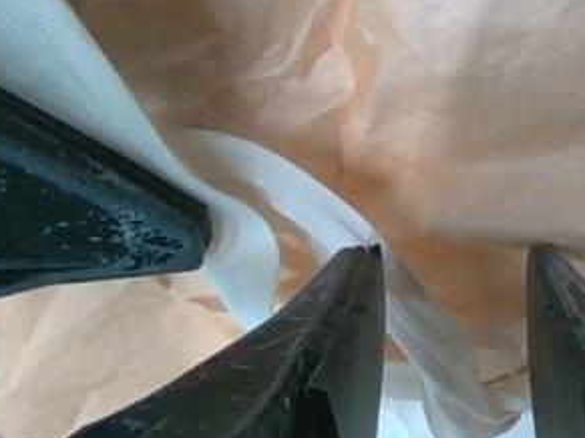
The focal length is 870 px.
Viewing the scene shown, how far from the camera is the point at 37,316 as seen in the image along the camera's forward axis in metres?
0.226

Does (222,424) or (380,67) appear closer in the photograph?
(222,424)

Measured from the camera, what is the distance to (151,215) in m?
0.163

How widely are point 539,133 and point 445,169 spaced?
19 mm

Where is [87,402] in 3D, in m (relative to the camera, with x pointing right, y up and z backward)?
(-0.049, -0.045, -0.233)

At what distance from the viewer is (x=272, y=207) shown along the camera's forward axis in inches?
6.67

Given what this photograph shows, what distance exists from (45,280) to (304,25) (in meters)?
0.068

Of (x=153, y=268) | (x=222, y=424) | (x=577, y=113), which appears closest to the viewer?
(x=222, y=424)

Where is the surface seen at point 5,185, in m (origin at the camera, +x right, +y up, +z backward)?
(-0.047, 0.006, -0.159)

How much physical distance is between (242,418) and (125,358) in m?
0.147

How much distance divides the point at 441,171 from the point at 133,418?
0.293 ft

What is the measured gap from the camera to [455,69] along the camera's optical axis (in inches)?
5.92

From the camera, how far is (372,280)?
5.21 inches

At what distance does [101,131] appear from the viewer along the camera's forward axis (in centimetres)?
16.1

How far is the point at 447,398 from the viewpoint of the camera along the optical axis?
161 mm

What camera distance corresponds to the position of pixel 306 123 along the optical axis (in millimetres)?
174

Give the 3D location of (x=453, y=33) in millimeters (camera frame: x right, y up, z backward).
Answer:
(28, 32, -148)

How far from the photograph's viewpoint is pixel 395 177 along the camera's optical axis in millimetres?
165

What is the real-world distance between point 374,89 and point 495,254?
3.8 cm

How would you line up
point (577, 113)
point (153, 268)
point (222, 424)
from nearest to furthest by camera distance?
point (222, 424) < point (577, 113) < point (153, 268)

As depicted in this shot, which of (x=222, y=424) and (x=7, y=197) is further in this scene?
(x=7, y=197)

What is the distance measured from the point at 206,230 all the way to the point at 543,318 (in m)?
0.072

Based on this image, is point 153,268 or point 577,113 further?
point 153,268
